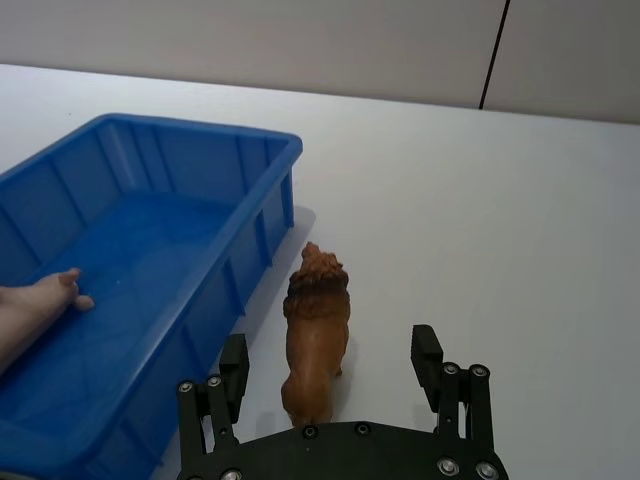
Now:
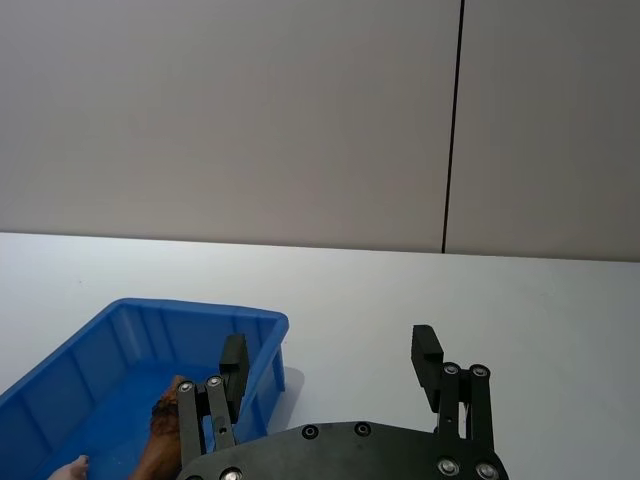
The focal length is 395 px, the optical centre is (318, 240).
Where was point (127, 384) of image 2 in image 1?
[121, 211]
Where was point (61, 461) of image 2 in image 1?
[50, 271]
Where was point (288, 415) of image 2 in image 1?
[295, 252]
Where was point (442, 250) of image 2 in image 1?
[480, 105]
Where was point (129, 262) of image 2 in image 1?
[125, 98]
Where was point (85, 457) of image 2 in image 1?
[76, 270]
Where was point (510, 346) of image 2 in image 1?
[550, 203]
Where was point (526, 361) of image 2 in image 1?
[567, 218]
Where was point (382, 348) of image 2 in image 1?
[404, 195]
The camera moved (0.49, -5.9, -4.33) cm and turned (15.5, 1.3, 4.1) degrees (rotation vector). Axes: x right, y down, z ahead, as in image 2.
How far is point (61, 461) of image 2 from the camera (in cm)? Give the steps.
Match in image 1: (50, 271)
Lens distortion: small
With the camera's turn undone = (50, 271) rotated by (-15.5, -1.3, -4.1) degrees = (25, 407)
Disparity in y = 407 - 461 = -54 px
Pixels from centre = 407 - 240 = 167 px
Depth = (focal length * move down - pixels from centre * move ahead) / disparity = (395 * (-5.9) - 167 * (-4.33)) / (-54) = (-2330.5 - (-723.11)) / (-54) = -1607.39 / (-54) = 29.8 cm
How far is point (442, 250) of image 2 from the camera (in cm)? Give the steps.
Match in image 1: (480, 105)
Lens distortion: small
With the camera's turn undone = (480, 105) rotated by (-15.5, -1.3, -4.1) degrees = (455, 207)
Disparity in y = 207 - 250 = -43 px
Pixels from centre = 207 - 240 = -33 px
Depth = (focal length * move down - pixels from centre * move ahead) / disparity = (395 * (-5.9) - (-33) * (-4.33)) / (-43) = (-2330.5 - 142.89) / (-43) = -2473.39 / (-43) = 57.5 cm
